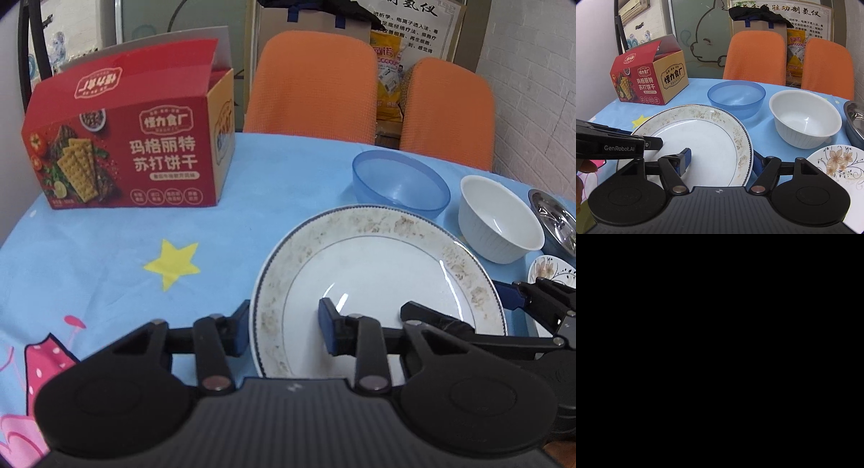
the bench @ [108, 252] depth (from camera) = 192 mm
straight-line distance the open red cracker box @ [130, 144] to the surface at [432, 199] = 286 mm
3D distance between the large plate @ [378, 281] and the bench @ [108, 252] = 222 mm
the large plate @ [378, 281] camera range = 177 mm
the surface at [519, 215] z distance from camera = 230 mm
